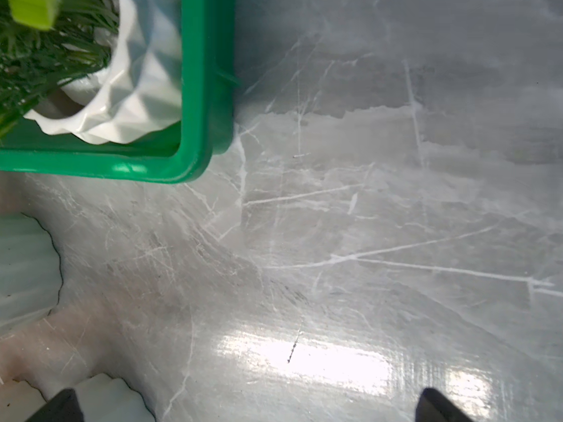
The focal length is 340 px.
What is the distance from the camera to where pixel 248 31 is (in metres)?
0.197

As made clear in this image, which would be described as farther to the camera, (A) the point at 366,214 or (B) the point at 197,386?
(B) the point at 197,386

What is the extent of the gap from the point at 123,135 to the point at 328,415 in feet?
0.627

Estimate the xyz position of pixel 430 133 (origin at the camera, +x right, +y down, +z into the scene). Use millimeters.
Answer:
(72, -36, 176)

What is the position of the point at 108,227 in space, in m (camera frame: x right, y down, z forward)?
(-0.133, 0.011, 0.247)

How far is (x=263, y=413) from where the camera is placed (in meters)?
0.224

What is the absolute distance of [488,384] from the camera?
7.13 inches

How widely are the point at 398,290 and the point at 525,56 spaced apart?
0.116 meters

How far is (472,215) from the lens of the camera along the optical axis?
6.89 inches

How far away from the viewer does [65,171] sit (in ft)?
0.556

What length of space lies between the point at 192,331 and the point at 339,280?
0.362 ft

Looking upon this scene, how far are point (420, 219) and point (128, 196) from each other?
19.2 cm

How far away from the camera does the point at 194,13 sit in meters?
0.139

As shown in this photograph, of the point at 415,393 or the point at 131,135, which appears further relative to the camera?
the point at 415,393

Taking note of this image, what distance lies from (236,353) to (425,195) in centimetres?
14.8

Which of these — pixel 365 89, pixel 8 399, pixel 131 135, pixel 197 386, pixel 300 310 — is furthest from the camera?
pixel 8 399

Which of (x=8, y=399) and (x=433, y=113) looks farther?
(x=8, y=399)

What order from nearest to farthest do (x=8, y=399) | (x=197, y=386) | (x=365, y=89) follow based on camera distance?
(x=365, y=89) → (x=197, y=386) → (x=8, y=399)

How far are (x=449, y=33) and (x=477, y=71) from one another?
2.1 cm

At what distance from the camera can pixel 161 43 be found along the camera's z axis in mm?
140

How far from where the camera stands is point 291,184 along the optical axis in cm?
20.0

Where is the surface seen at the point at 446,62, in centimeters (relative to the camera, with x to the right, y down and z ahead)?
(7.7, -6.6, 17.1)

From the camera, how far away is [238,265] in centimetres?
21.7
